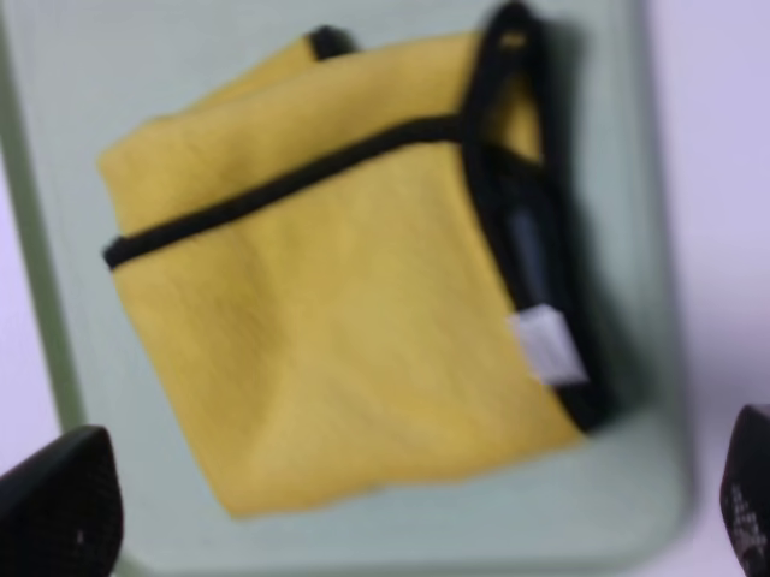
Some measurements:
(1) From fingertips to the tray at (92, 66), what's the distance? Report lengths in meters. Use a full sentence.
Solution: The distance separating the tray at (92, 66) from the fingertips is 0.264 m.
